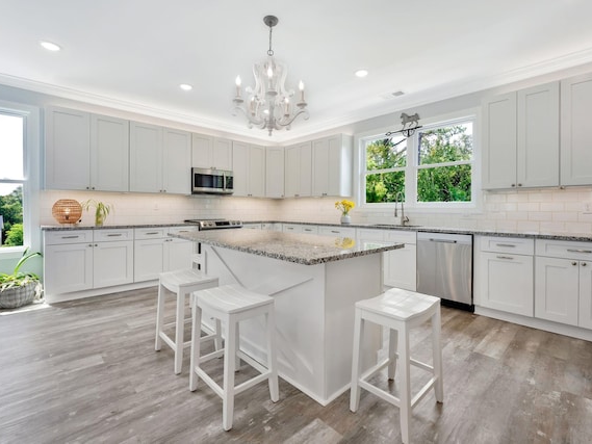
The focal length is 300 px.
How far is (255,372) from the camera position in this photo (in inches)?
83.2

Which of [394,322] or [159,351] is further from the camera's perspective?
[159,351]

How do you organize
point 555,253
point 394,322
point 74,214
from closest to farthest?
point 394,322 < point 555,253 < point 74,214

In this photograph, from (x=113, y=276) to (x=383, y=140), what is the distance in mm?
4356

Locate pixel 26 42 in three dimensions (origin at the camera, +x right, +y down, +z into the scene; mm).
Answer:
(-2574, -1721, 2961)

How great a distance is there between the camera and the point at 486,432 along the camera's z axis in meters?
1.52

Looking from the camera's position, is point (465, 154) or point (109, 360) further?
point (465, 154)

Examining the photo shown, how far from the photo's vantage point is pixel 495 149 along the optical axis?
3358 millimetres

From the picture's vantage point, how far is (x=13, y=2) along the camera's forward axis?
242 centimetres

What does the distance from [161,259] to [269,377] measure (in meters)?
3.24

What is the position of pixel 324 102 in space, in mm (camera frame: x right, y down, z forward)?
(427, -1795, 4555)

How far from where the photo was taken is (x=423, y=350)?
2409mm

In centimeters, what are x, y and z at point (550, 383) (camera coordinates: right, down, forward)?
(166, 105, 194)

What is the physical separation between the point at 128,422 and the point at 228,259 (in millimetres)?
1206

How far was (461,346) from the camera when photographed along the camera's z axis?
8.14 ft

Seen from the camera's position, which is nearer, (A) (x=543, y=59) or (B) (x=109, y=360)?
(B) (x=109, y=360)

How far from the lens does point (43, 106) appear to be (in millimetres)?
3952

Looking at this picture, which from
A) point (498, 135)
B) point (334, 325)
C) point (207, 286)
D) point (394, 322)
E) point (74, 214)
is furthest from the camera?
point (74, 214)

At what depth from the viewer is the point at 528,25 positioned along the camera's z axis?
8.43 ft

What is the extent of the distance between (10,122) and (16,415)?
375cm

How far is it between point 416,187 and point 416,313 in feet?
10.6

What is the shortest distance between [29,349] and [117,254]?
1.73 metres

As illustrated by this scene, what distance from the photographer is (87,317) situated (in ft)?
10.4
